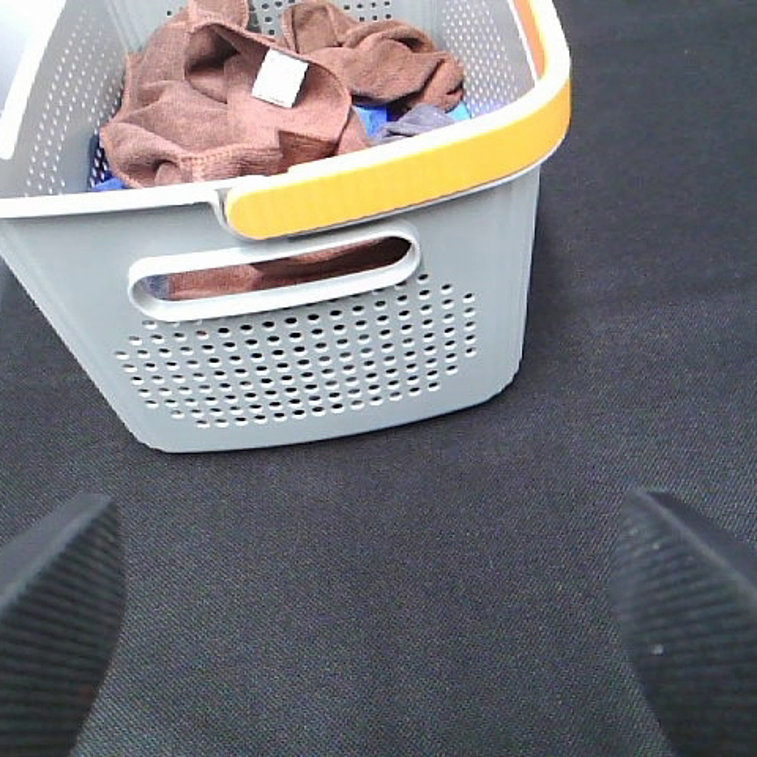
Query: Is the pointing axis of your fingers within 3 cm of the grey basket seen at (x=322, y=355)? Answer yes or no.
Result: no
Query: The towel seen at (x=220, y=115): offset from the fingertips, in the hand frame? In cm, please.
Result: left 8.7 cm, then up 3.2 cm, then forward 41.7 cm
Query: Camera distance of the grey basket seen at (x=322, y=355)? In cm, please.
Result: ~37.1 cm
